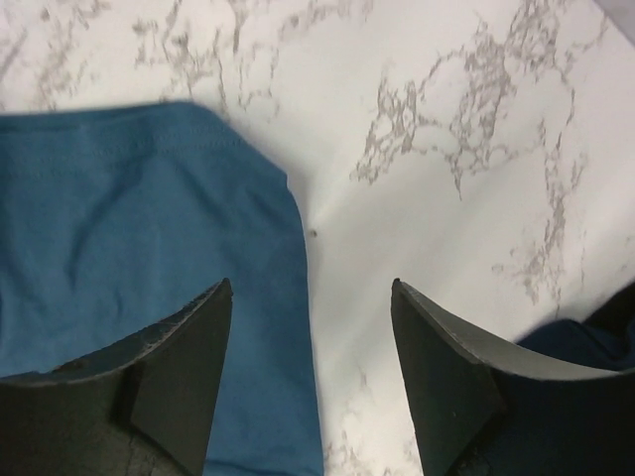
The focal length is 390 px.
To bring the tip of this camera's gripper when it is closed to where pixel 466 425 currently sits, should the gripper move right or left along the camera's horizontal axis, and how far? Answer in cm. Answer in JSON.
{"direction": "right", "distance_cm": 3.2}

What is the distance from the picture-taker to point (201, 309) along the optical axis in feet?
0.37

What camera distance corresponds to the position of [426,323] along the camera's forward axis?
0.10 meters

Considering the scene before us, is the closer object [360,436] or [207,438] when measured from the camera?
[207,438]

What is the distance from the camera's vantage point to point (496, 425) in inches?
2.56

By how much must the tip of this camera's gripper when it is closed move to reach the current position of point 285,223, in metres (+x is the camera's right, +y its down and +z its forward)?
(-0.012, -0.028, 0.034)

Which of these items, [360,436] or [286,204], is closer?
[286,204]

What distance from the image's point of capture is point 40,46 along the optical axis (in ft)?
0.54

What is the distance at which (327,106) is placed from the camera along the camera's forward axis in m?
0.18

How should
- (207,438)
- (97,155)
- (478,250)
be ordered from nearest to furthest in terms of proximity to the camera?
(207,438)
(97,155)
(478,250)

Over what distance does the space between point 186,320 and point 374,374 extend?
129 millimetres

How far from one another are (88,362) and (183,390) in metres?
0.03

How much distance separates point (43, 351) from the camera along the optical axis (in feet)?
0.61

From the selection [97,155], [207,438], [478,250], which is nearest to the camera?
[207,438]

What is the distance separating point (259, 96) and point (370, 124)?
5.3 cm

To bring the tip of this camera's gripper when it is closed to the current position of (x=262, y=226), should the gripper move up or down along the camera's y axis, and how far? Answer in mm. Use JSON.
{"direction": "up", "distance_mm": 26}

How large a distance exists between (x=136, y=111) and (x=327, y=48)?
0.299ft

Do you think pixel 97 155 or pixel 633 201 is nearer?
pixel 97 155

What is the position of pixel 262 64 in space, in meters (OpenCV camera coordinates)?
(-0.024, -0.079, 0.175)

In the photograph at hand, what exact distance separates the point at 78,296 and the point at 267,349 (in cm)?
9.3

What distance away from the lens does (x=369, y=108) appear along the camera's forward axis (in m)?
0.18

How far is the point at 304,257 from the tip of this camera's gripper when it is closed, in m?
0.04

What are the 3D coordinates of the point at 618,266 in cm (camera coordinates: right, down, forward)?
(16.4, 1.5, 20.7)

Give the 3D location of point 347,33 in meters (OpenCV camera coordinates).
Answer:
(0.015, -0.094, 0.176)

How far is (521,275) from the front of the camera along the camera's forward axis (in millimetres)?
202

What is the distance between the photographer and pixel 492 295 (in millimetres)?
203

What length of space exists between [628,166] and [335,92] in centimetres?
15.7
